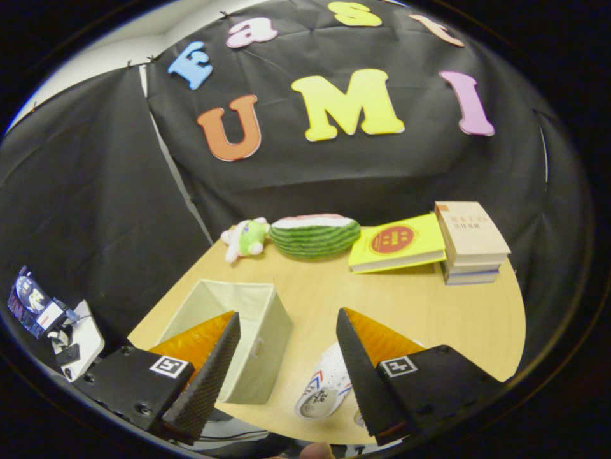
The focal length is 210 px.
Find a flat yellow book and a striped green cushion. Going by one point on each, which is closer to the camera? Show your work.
Flat yellow book: at (398, 242), depth ≈ 51.1 cm
Striped green cushion: at (315, 236), depth ≈ 59.3 cm
Compare the depths: 51.1 < 59.3
Answer: flat yellow book
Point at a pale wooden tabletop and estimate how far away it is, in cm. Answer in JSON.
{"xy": [449, 312], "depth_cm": 35.5}
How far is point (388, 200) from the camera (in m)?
0.719
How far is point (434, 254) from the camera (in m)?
0.414
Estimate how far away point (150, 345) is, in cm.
47.4
